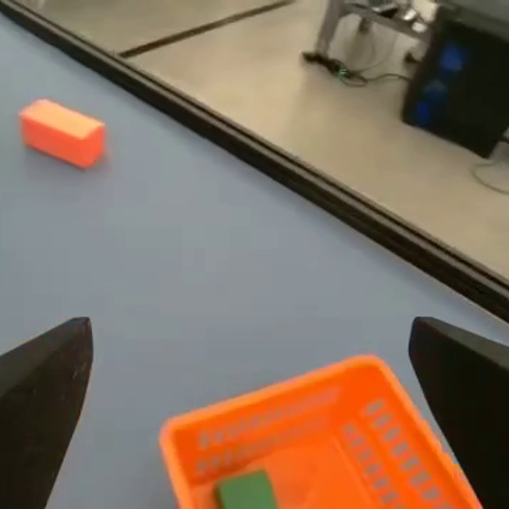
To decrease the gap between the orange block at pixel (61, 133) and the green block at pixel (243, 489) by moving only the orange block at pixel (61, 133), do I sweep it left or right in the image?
right
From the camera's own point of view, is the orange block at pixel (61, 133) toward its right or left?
left
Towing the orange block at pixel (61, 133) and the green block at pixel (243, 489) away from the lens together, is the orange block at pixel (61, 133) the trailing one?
no
